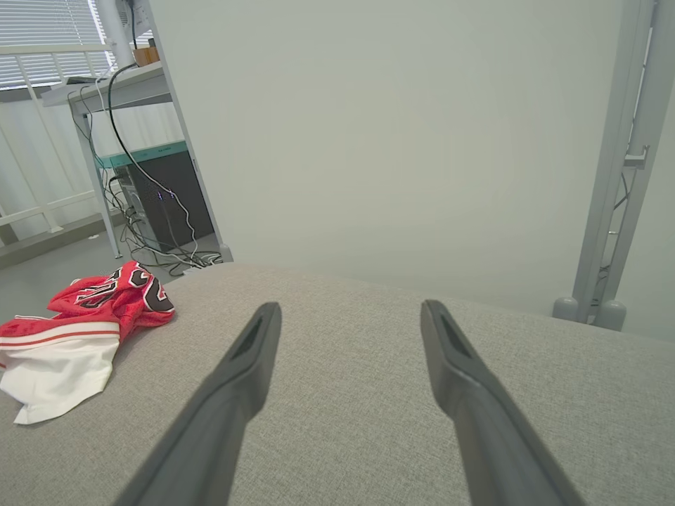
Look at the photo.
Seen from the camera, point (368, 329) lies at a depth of 38.9 centimetres.
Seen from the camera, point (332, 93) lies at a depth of 73.4 centimetres.
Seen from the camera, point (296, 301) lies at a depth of 47.8 centimetres.
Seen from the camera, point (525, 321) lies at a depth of 38.2 centimetres.
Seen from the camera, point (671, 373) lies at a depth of 28.2 centimetres.
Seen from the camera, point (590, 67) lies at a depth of 48.9 centimetres.
